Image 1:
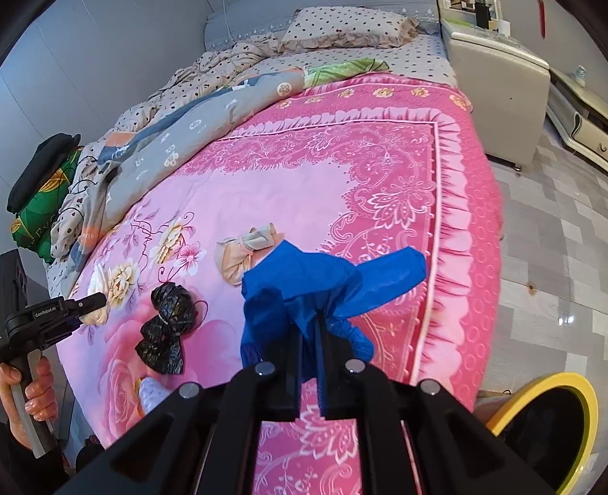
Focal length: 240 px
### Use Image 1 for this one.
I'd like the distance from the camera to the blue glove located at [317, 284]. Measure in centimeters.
12.1

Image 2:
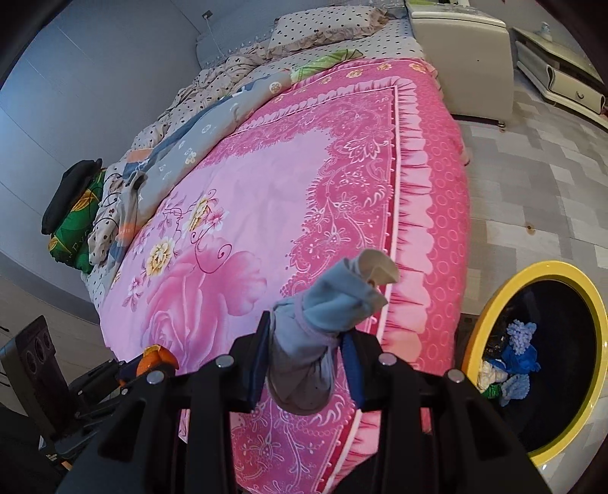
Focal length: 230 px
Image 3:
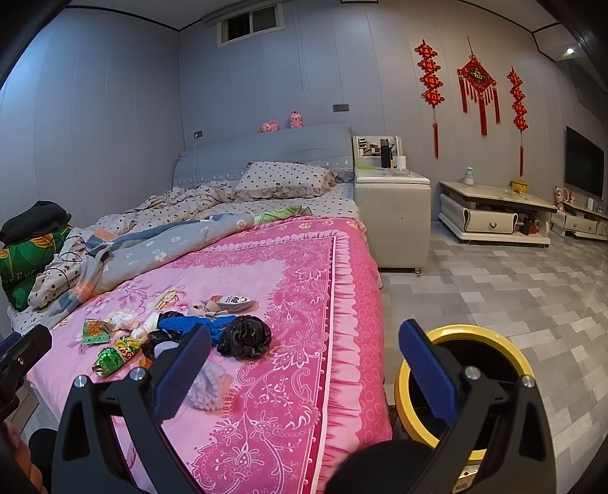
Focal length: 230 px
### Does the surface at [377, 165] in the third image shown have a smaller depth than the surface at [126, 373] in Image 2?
No.

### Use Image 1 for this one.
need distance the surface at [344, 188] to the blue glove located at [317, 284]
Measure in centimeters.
22.3

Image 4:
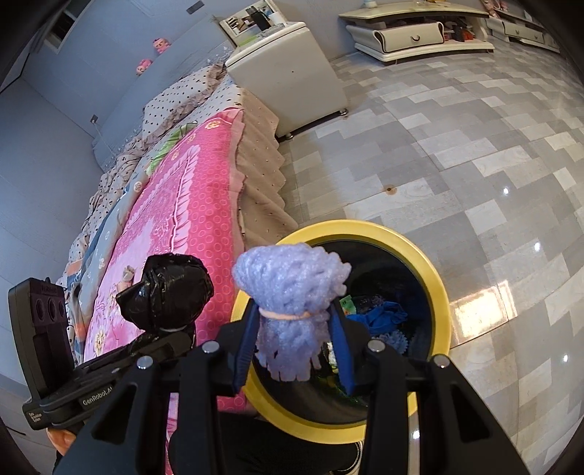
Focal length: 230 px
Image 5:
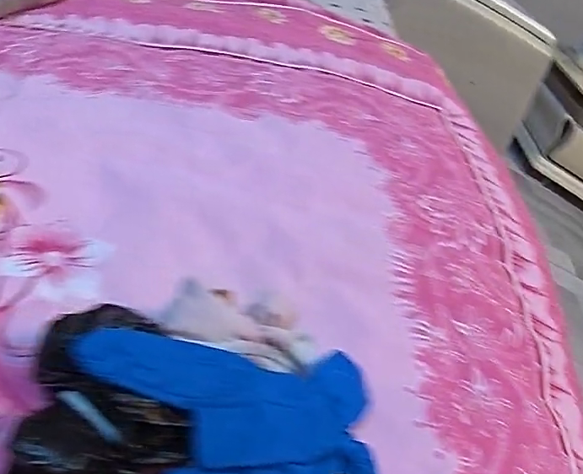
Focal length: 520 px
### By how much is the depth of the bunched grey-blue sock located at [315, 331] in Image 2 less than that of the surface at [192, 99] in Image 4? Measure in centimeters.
106.3

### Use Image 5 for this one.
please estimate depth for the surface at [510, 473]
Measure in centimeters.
25.9

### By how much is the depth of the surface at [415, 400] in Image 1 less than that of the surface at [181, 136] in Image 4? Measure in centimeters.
76.3

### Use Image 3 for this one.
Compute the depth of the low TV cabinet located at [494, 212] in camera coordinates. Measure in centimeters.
149.7

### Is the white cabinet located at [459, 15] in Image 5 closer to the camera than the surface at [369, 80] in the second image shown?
No.

